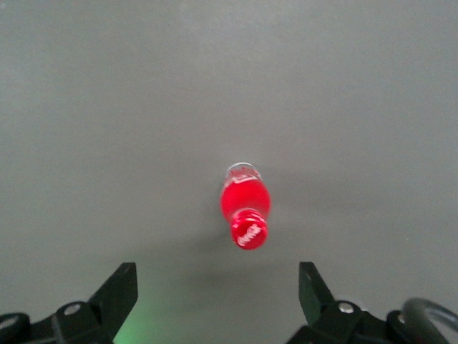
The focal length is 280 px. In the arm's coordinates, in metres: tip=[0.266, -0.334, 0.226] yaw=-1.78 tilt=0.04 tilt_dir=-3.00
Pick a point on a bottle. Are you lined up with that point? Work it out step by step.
Bottle: pixel (245, 198)
Going straight down, the gripper lands at: (220, 211)
Gap right in the image ≈ 0.022 m
Gap up in the image ≈ 0.016 m
Image right, in the arm's axes = (cos(yaw), sin(yaw)) = (cos(-1.78), sin(-1.78)) = (-0.208, -0.978)
Image up, in the arm's axes = (-sin(yaw), cos(yaw)) = (0.978, -0.208)
Move = gap right · image right + gap up · image up = 0.022 · (-0.208, -0.978) + 0.016 · (0.978, -0.208) = (0.011, -0.025) m
New position = tip + move = (0.266, -0.334) + (0.011, -0.025) = (0.277, -0.359) m
Length of the move = √(0.011² + (-0.025)²) = 0.027 m
Lined up (within 0.02 m)? 0.027 ≥ 0.02, so no
